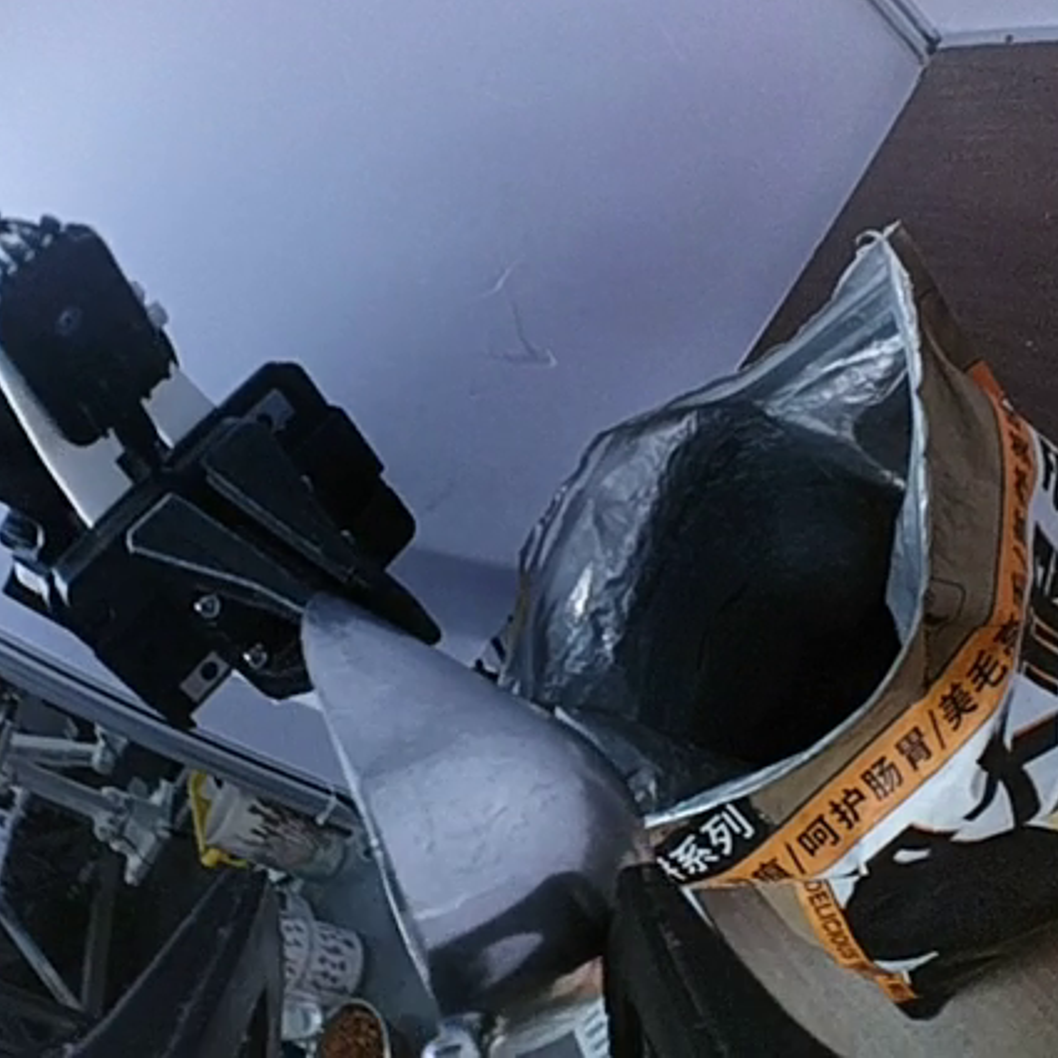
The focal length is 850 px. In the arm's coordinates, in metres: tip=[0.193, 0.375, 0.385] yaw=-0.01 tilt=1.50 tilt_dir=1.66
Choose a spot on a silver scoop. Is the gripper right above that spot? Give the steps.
Silver scoop: at (501, 822)
Spot straight below the gripper: (442, 907)
Error right in the image ≈ 0.007 m
Error up in the image ≈ 0.011 m
Image right, in the arm's axes = (cos(yaw), sin(yaw)) = (cos(-0.01), sin(-0.01)) = (1.000, -0.010)
Image up, in the arm's axes = (-sin(yaw), cos(yaw)) = (0.010, 1.000)
Move = error right * image right + error up * image up = 0.007 * (1.000, -0.010) + 0.011 * (0.010, 1.000) = (0.007, 0.011) m
Goal = tip + move = (0.193, 0.375) + (0.007, 0.011) = (0.200, 0.386) m
Length of the move = sqrt(0.007^2 + 0.011^2) = 0.013 m
Lined up (within 0.02 m)? 0.013 < 0.02, so yes
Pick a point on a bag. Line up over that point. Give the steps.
Bag: at (917, 561)
Spot straight below the gripper: (442, 907)
Error right in the image ≈ 0.055 m
Error up in the image ≈ 0.081 m
Image right, in the arm's axes = (cos(yaw), sin(yaw)) = (cos(-0.01), sin(-0.01)) = (1.000, -0.010)
Image up, in the arm's axes = (-sin(yaw), cos(yaw)) = (0.010, 1.000)
Move = error right * image right + error up * image up = 0.055 * (1.000, -0.010) + 0.081 * (0.010, 1.000) = (0.056, 0.080) m
Goal = tip + move = (0.193, 0.375) + (0.056, 0.080) = (0.249, 0.455) m
Length of the move = sqrt(0.056^2 + 0.080^2) = 0.098 m
Lined up to begin with (within 0.02 m)? 0.098 >= 0.02, so no
